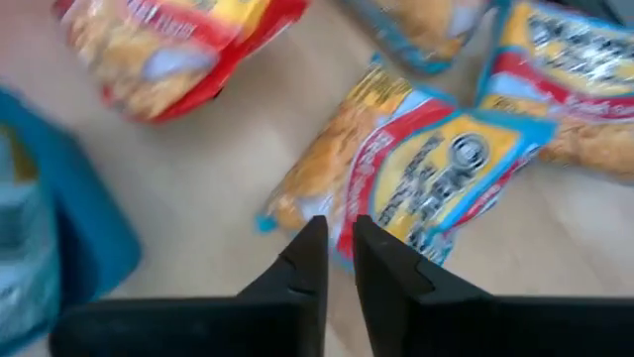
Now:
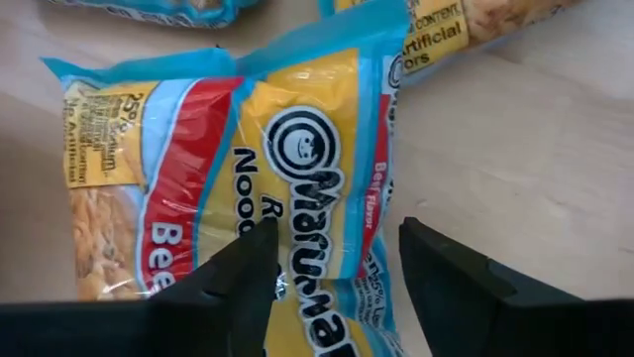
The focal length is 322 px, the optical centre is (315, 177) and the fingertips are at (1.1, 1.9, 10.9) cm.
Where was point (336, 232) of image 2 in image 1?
[450, 205]
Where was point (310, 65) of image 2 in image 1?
[494, 125]
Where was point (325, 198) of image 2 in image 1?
[456, 184]
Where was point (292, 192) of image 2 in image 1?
[445, 169]
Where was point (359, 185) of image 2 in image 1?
[477, 189]
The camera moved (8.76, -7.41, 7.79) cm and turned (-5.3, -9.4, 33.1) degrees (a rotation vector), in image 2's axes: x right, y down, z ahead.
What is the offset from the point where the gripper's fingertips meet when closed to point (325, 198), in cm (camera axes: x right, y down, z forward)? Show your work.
Match in image 1: (456, 184)
Lens distortion: small
Corrected for the turn = (456, 184) rotated by (5.3, 9.4, -33.1) degrees = (493, 53)
Parallax in x = 493 - 325 = 168 px
Pixels from centre = 493 - 315 = 178 px
Depth = (focal length * move right - pixels from centre * move ahead) / parallax = (322 * 8.76 - 178 * 7.79) / 168 = (2820.72 - 1386.62) / 168 = 1434.1 / 168 = 8.5 cm
Right of the camera = (x - centre x) * depth / focal length = (325 - 315) * 8.5 / 322 = 0.3 cm
Down from the camera = (y - centre y) * depth / focal length = (198 - 177) * 8.5 / 322 = 0.6 cm
Offset = (right, down, depth) - fingertips = (0.3, 0.6, 8.5) - (1.1, 1.9, 10.9) = (-0.8, -1.3, -2.4) cm
Between the fingers? no
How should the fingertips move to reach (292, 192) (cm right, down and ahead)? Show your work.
Match in image 1: (445, 169)
Lens distortion: small
Corrected for the turn = (445, 169) rotated by (5.3, 9.4, -33.1) degrees = (474, 46)
Parallax in x = 474 - 292 = 182 px
Pixels from centre = 474 - 315 = 159 px
Depth = (focal length * move right - pixels from centre * move ahead) / parallax = (322 * 8.76 - 159 * 7.79) / 182 = (2820.72 - 1238.61) / 182 = 1582.11 / 182 = 8.7 cm
Right of the camera = (x - centre x) * depth / focal length = (292 - 315) * 8.7 / 322 = -0.6 cm
Down from the camera = (y - centre y) * depth / focal length = (192 - 177) * 8.7 / 322 = 0.4 cm
Offset = (right, down, depth) - fingertips = (-0.6, 0.4, 8.7) - (1.1, 1.9, 10.9) = (-1.7, -1.5, -2.2) cm
Between the fingers? no
